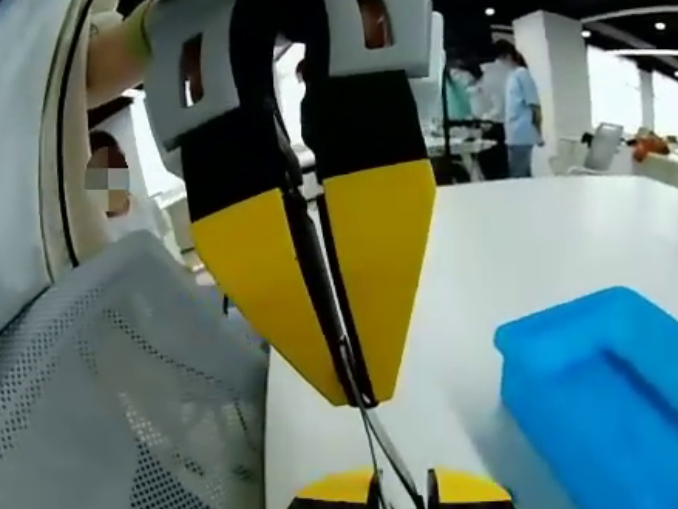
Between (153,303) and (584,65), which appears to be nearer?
(153,303)

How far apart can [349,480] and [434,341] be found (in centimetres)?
17.7

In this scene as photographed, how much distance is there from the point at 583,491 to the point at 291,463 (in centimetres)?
16.3

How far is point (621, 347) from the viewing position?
0.157 m

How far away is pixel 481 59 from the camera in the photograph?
57.43 inches

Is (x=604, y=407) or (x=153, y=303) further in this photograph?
(x=153, y=303)

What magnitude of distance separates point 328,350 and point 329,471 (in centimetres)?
14.0

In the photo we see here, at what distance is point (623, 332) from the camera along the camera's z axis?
15.7 centimetres

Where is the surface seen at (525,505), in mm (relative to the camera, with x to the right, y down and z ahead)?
(86, 120, 103)

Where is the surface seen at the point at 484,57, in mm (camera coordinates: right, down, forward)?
(722, -1142, 1448)

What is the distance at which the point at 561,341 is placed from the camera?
0.164 meters

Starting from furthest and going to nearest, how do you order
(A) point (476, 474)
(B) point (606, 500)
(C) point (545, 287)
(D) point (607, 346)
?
(C) point (545, 287) → (D) point (607, 346) → (A) point (476, 474) → (B) point (606, 500)

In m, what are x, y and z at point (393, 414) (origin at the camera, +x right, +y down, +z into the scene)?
(0.032, 0.100, 0.184)

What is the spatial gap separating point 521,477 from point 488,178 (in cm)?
230.5

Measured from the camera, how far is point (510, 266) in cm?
32.8

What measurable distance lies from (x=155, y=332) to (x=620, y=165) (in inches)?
121.49

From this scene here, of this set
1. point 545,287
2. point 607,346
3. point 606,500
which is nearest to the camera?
point 606,500

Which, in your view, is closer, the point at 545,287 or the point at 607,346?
the point at 607,346

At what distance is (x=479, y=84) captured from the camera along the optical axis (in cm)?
200.4

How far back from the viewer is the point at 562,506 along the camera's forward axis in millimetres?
93

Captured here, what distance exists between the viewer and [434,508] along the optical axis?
0.206ft

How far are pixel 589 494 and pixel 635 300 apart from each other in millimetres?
136

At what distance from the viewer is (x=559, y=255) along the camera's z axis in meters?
0.328
